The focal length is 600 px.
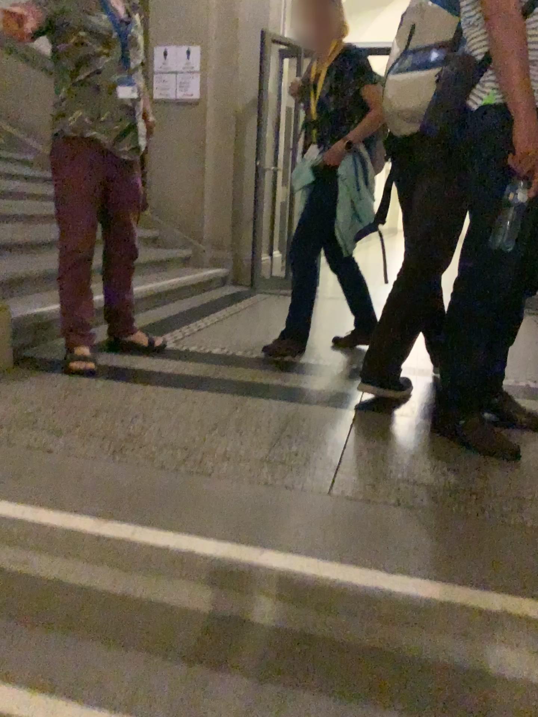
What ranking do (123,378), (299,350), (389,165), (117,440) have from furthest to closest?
(299,350) → (389,165) → (123,378) → (117,440)

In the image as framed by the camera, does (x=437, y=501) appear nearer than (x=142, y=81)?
Yes

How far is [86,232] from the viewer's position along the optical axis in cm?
248

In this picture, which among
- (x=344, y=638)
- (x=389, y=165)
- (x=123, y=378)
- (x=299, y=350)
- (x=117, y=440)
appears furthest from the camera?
(x=299, y=350)

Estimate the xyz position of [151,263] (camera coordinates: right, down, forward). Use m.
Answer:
(-0.95, -0.71, 4.87)

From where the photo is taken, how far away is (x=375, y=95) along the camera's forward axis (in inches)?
103

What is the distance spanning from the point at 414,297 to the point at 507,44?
2.87ft

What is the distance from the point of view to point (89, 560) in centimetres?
131

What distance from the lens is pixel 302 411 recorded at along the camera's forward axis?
2025 millimetres

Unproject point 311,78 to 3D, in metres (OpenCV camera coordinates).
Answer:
(0.20, -1.26, 2.76)

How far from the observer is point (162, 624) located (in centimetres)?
119

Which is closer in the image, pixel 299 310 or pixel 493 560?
pixel 493 560

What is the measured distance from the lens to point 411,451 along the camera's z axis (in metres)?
1.73

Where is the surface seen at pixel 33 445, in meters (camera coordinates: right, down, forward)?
(-0.64, 0.26, 1.63)

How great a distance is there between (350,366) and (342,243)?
0.64 metres

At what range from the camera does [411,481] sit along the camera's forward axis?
1.53m

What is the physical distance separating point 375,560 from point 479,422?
859 mm

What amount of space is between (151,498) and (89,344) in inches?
50.5

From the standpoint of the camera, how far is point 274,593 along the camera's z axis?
1168 millimetres

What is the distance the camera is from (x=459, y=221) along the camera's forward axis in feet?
6.94

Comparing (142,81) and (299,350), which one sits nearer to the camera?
(142,81)

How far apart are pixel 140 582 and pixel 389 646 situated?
527mm

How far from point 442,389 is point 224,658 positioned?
109 centimetres
